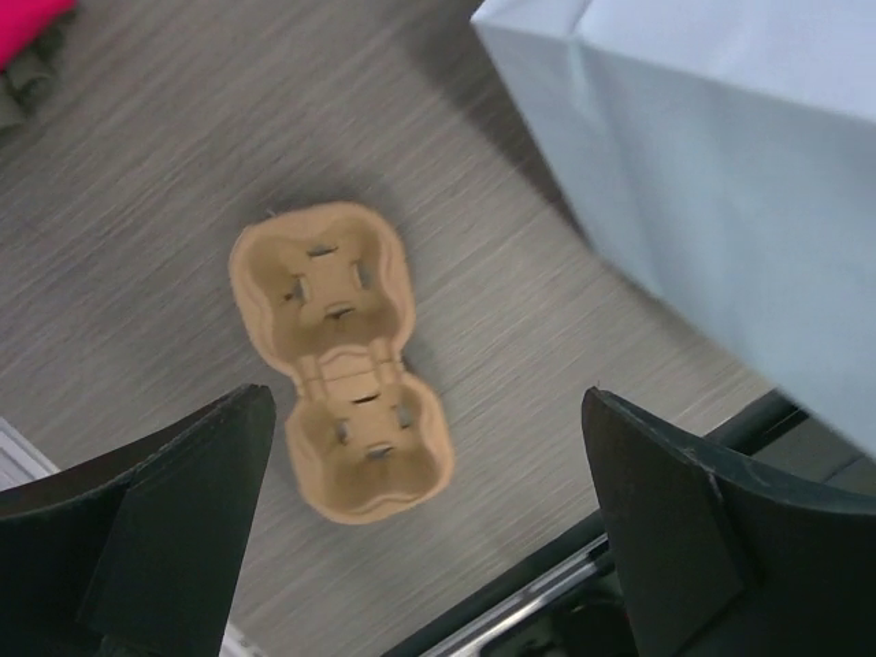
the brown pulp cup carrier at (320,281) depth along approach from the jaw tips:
182 millimeters
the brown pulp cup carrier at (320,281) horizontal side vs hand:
Left
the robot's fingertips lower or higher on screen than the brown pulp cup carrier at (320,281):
Lower
